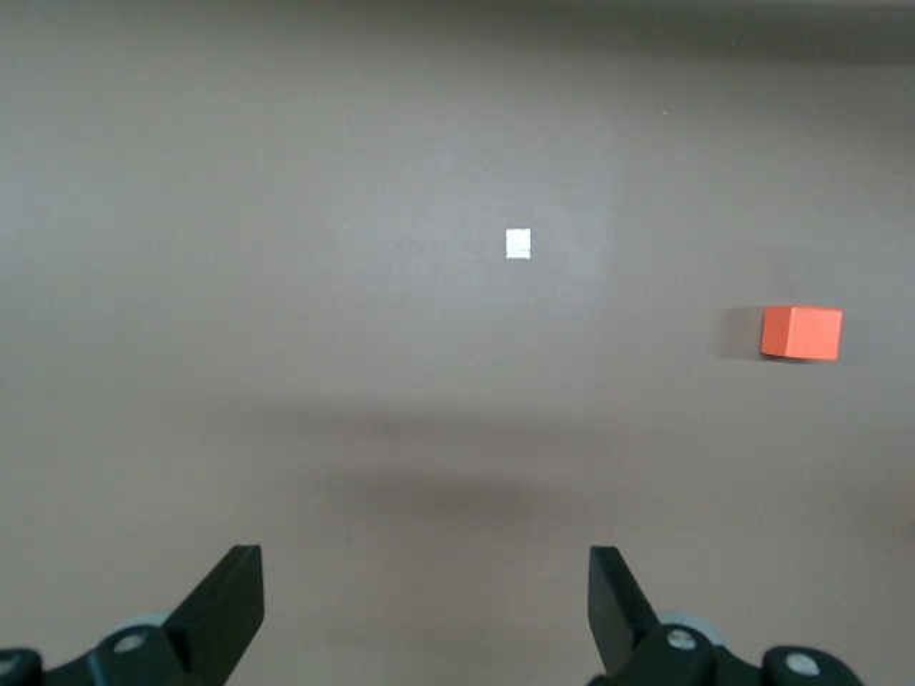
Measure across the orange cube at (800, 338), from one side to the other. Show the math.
Physical span: about 4.9 cm
Edge pixels: (799, 357), (803, 306)
Span in pixels = sqrt((803 - 799)^2 + (357 - 306)^2) = 51 px
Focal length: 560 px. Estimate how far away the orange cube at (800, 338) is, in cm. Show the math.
Distance from the camera = focal length * physical span / span in pixels = 560 * 4.9 / 51 = 53.8 cm
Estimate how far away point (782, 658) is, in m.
0.098
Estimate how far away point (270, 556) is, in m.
0.589
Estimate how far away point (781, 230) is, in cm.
56.4
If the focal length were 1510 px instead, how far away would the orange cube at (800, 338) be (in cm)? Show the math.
Distance from the camera = focal length * physical span / span in pixels = 1510 * 4.9 / 51 = 145.1 cm
